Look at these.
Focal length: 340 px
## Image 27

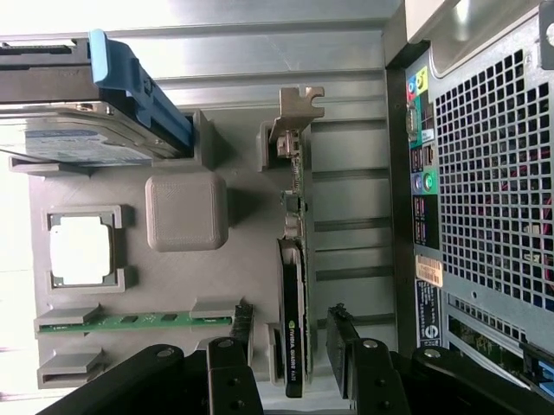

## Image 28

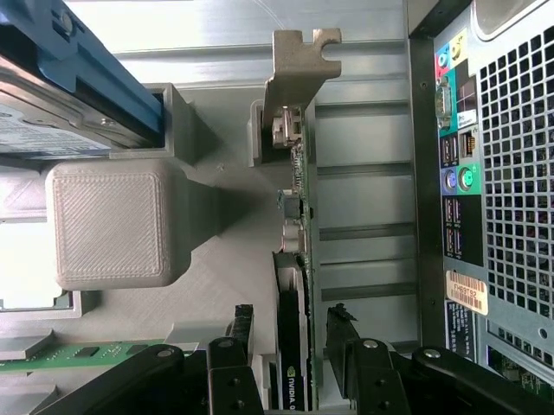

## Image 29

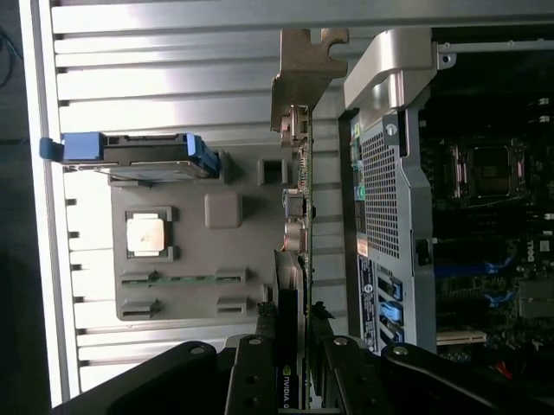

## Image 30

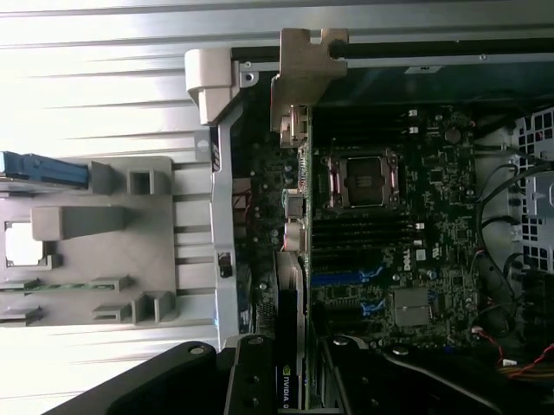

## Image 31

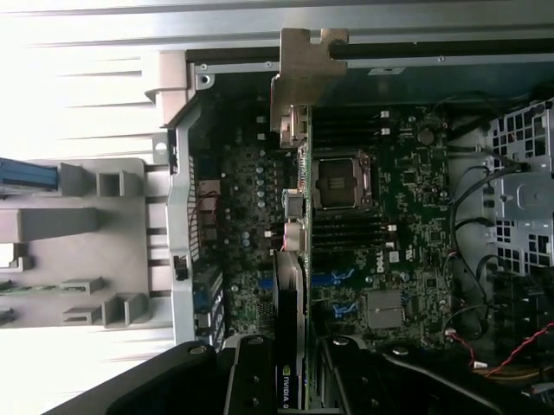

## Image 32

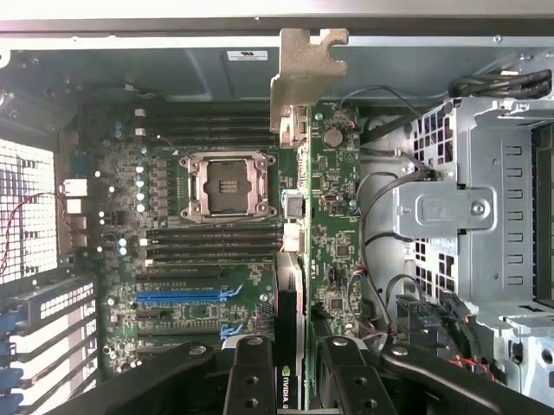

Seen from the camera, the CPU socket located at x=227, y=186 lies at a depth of 36.5 cm.
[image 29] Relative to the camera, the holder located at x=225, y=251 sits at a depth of 41.5 cm.
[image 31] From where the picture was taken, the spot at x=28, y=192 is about 38.5 cm away.
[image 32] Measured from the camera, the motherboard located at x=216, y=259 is 36.4 cm away.
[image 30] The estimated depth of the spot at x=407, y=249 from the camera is 42.2 cm.
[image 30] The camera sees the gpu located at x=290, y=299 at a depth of 13.4 cm.
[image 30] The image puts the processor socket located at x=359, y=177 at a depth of 41.5 cm.
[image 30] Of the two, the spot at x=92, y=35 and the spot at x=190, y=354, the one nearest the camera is the spot at x=190, y=354.
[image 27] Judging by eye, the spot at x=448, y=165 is 20.3 cm from the camera.
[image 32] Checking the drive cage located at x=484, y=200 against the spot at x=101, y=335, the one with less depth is the drive cage located at x=484, y=200.
